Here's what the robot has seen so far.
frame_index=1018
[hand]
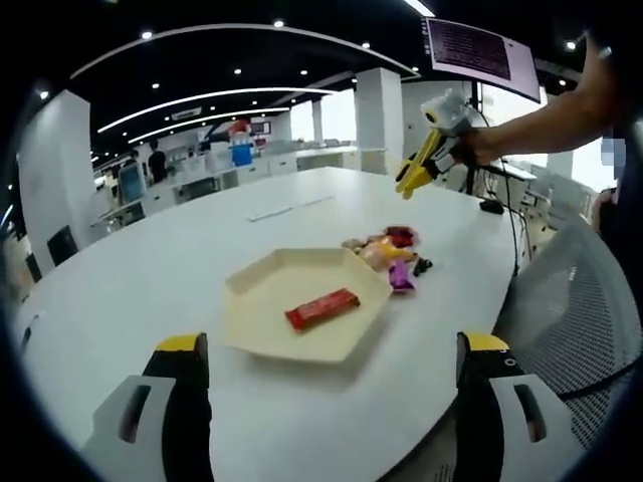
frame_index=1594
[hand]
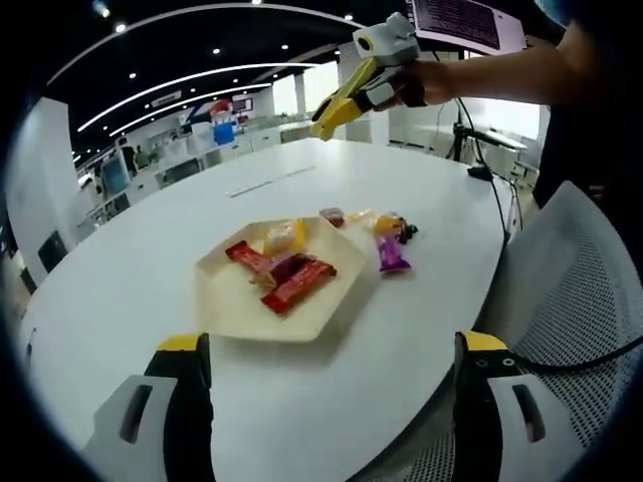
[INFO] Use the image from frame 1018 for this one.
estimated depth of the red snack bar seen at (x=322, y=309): 24 cm
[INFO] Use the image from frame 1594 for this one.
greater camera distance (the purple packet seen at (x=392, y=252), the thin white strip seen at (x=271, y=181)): the thin white strip
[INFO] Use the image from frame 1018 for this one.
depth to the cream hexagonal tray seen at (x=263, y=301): 27 cm
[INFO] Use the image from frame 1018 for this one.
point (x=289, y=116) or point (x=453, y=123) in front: point (x=453, y=123)
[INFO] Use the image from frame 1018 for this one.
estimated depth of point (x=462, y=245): 39 cm
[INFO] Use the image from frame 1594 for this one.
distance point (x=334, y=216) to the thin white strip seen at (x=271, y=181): 31 cm
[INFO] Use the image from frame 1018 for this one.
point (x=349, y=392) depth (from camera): 16 cm
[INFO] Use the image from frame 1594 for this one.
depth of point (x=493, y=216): 35 cm
